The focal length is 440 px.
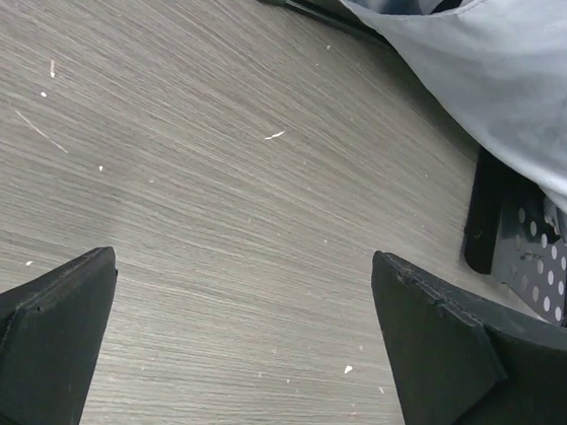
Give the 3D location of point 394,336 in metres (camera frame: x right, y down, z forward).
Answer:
(0.031, 0.036, 0.129)

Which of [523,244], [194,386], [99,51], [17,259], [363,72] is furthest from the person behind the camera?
[523,244]

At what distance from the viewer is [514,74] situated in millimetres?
347

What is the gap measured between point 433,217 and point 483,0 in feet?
1.080

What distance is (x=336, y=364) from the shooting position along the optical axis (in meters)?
0.431

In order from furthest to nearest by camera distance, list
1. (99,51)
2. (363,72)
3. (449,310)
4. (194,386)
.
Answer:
(363,72) → (194,386) → (99,51) → (449,310)

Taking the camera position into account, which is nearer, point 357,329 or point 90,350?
point 90,350

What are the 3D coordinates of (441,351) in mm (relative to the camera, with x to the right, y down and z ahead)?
(34, 30, 99)

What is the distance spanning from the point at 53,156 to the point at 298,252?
0.222 meters

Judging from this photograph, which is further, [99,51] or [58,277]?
[99,51]

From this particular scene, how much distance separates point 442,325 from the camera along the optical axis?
0.320 feet

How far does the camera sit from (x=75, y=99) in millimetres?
266

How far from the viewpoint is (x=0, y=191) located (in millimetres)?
236

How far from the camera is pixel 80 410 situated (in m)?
0.117

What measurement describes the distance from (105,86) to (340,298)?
0.944 ft

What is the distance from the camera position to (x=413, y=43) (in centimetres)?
37.5

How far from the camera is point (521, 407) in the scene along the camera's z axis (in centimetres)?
7.1

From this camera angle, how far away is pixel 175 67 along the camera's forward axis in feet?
1.041

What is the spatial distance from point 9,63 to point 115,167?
8.6 centimetres

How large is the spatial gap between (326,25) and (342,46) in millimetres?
29

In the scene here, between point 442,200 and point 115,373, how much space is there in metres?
0.457

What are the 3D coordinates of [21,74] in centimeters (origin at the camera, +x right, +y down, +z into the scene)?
(-15.5, -8.2, 24.5)

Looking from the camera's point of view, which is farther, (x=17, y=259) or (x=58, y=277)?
(x=17, y=259)
